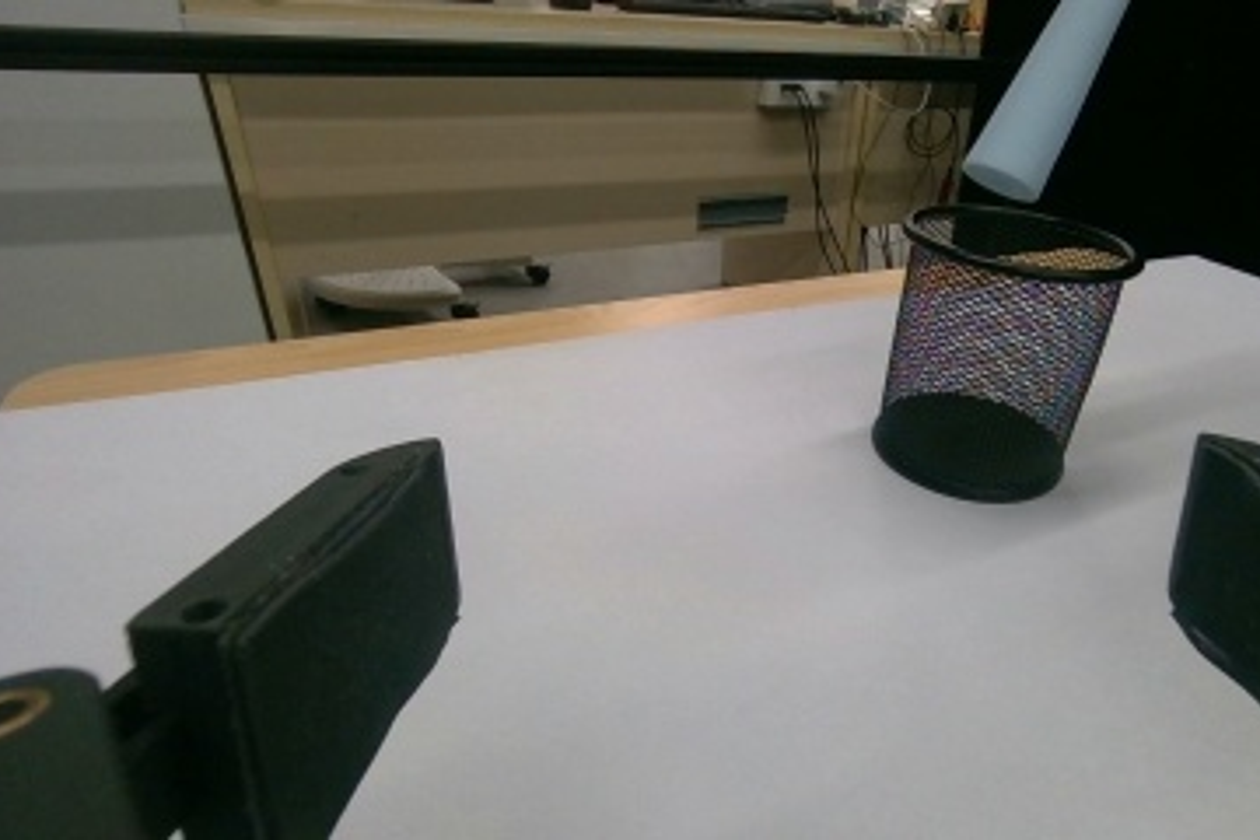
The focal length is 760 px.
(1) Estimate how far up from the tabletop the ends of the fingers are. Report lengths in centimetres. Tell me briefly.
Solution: The drop is 10.9 centimeters.
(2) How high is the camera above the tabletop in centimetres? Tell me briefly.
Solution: It's 17.0 centimeters up.
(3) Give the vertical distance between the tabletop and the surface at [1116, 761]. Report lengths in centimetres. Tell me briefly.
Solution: It's 0.0 centimeters up.
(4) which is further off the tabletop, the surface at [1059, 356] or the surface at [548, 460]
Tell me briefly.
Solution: It's the surface at [1059, 356].
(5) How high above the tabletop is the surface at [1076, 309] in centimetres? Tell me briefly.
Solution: Its height is 8.2 centimeters.
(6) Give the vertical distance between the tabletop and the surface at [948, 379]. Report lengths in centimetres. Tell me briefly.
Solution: Its height is 4.7 centimeters.
